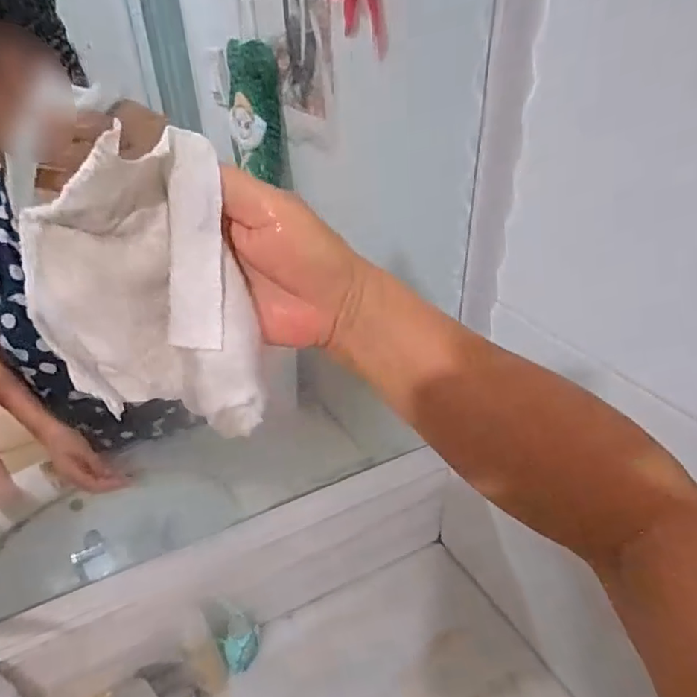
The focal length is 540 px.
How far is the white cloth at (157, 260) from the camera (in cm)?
28.8
